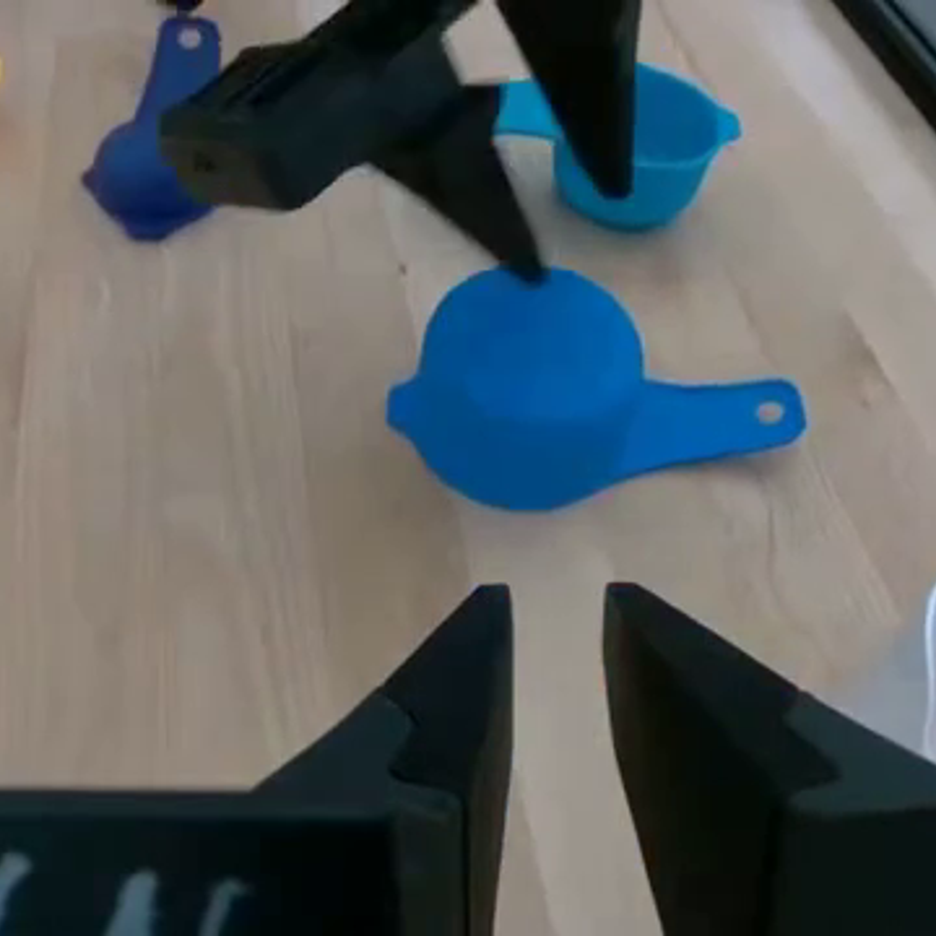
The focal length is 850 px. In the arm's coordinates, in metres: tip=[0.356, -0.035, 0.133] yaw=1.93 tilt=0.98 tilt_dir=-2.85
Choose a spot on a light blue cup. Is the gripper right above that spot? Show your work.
Light blue cup: at (685, 126)
Where the gripper would land: (462, 849)
Offset right in the image ≈ 0.091 m
Offset up in the image ≈ 0.282 m
Image right, in the arm's axes = (cos(yaw), sin(yaw)) = (cos(1.93), sin(1.93)) = (-0.352, 0.936)
Image up, in the arm's axes = (-sin(yaw), cos(yaw)) = (-0.936, -0.352)
Move = offset right * image right + offset up * image up = 0.091 * (-0.352, 0.936) + 0.282 * (-0.936, -0.352) = (-0.296, -0.014) m
Goal = tip + move = (0.356, -0.035) + (-0.296, -0.014) = (0.060, -0.049) m
Distance to move = sqrt((-0.296)^2 + (-0.014)^2) = 0.296 m
Lined up (within 0.02 m)? 0.296 >= 0.02, so no
